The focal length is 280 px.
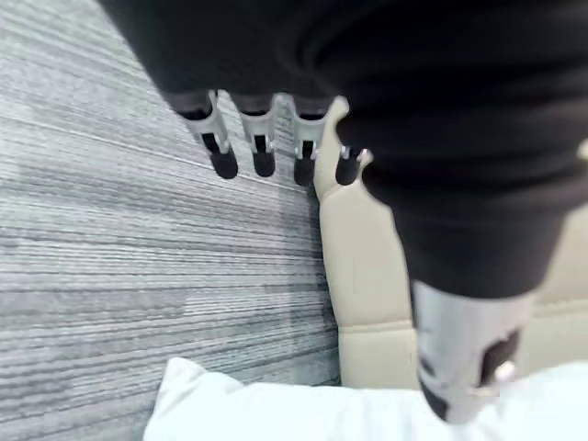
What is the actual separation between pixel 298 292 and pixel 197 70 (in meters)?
0.40

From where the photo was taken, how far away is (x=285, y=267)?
1.449 ft

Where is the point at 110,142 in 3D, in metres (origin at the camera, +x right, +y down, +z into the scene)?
(-0.217, -0.098, 0.315)

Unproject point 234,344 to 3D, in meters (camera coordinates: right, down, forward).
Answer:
(-0.085, 0.146, 0.350)

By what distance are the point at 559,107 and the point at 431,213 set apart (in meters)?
0.02

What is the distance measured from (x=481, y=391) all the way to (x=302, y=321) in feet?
1.26

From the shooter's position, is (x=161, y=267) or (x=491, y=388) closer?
(x=491, y=388)

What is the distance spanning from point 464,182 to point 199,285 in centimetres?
34.2

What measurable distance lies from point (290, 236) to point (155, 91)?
0.28m

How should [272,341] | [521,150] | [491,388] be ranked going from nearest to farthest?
[521,150], [491,388], [272,341]

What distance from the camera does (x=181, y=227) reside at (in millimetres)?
344

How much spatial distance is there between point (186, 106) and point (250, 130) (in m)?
0.04

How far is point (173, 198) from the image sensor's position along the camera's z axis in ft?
1.14

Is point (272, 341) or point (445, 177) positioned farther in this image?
point (272, 341)

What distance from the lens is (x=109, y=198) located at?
11.76 inches

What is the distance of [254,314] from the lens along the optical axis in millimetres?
381

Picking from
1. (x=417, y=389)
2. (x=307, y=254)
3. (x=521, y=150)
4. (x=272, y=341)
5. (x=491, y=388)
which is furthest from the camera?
(x=307, y=254)

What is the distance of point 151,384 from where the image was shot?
27.8cm

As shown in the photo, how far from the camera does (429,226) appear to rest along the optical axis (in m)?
0.05

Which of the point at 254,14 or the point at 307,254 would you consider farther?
the point at 307,254

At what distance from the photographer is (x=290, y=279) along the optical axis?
441mm

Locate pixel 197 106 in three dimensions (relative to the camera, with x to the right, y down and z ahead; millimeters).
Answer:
(-35, -42, 94)

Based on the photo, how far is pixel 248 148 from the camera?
0.46 m
